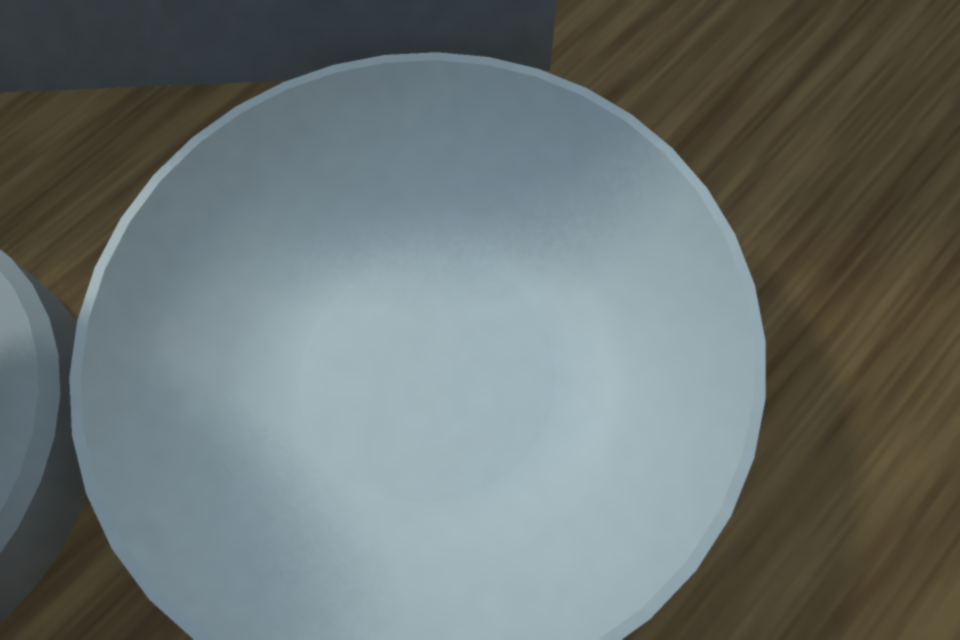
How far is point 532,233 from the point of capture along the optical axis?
276 mm

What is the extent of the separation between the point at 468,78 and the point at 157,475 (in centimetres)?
14.9

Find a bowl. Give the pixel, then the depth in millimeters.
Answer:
[418, 363], 264 millimeters

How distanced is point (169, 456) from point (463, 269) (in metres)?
0.106

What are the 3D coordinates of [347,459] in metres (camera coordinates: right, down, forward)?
(-0.040, 0.042, 0.253)

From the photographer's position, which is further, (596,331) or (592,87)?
(592,87)

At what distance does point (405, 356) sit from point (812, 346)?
0.422 feet

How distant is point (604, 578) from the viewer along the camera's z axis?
21.9 cm

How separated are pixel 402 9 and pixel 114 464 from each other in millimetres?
167

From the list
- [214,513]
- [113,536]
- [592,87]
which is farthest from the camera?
[592,87]

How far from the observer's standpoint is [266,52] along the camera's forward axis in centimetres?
29.6

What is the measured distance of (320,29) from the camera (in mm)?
286

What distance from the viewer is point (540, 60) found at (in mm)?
305

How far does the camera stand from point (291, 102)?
262 mm

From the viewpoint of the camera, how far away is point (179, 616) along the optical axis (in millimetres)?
202

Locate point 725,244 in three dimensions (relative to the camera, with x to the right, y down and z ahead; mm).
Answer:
(69, -21, 238)

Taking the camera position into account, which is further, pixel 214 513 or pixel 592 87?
pixel 592 87

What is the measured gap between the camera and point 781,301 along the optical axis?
0.274m
